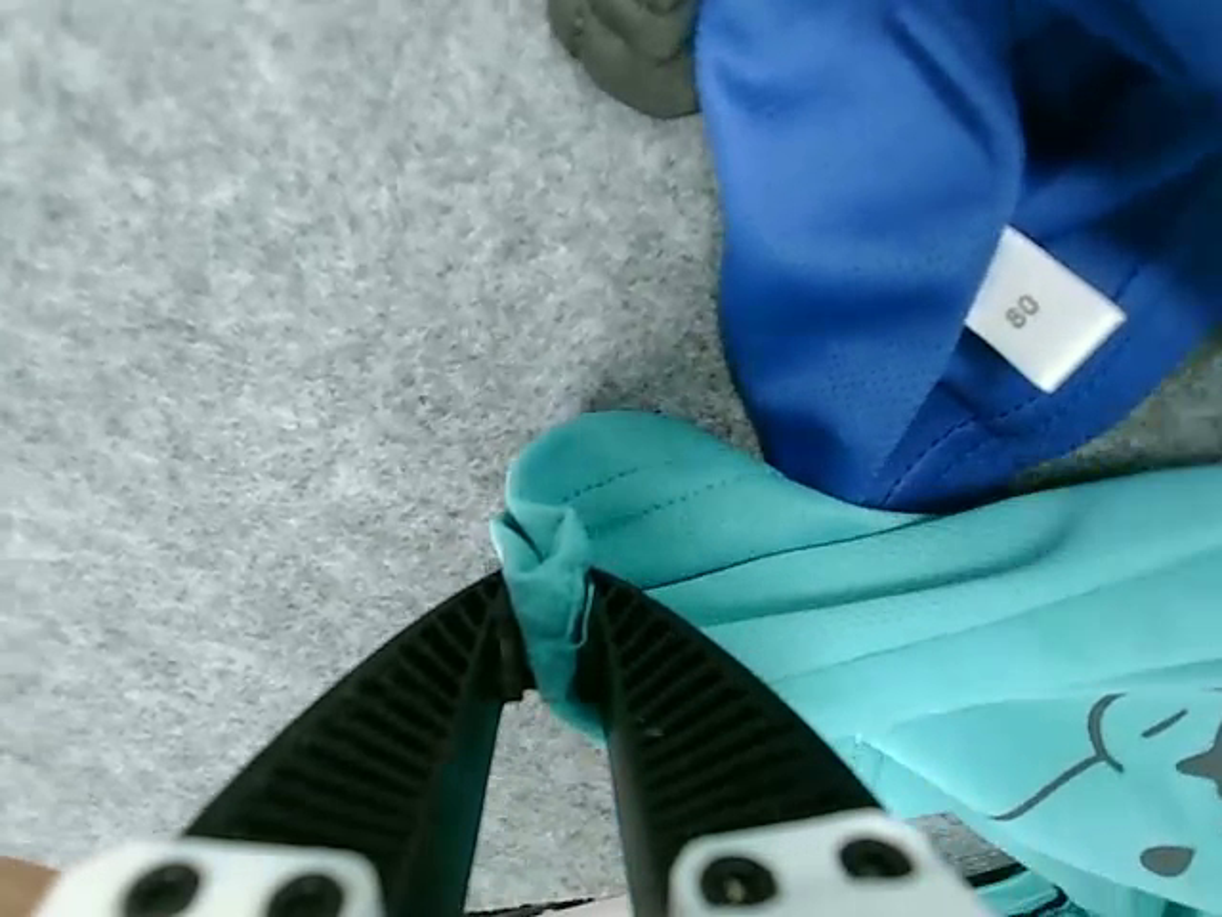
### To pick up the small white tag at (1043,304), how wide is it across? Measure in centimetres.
1.7 cm

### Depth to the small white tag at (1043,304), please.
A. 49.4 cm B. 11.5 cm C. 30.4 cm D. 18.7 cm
B.

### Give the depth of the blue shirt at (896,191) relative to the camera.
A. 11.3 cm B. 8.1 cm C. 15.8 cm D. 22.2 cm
A.

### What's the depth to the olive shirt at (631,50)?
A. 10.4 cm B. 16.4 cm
A.

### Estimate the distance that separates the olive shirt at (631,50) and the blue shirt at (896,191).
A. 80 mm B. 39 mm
B.

